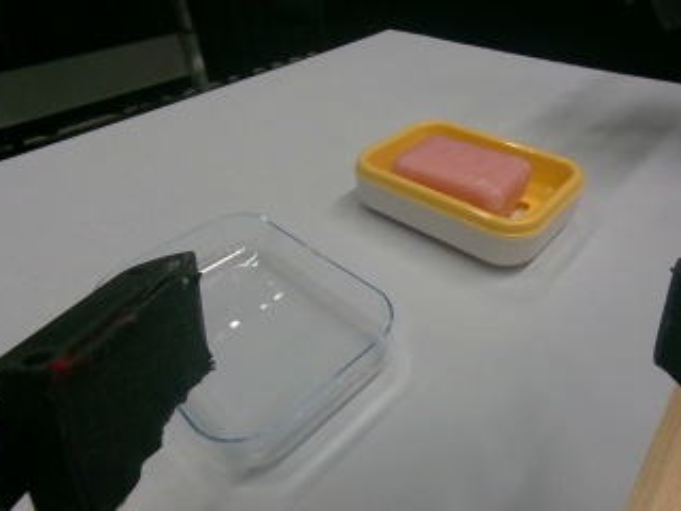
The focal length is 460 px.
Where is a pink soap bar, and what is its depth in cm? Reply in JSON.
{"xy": [473, 173], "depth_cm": 27.4}
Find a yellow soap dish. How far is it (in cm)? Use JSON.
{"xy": [505, 239], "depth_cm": 24.9}
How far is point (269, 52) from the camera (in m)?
2.318
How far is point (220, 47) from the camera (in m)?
2.138
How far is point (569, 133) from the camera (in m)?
0.411
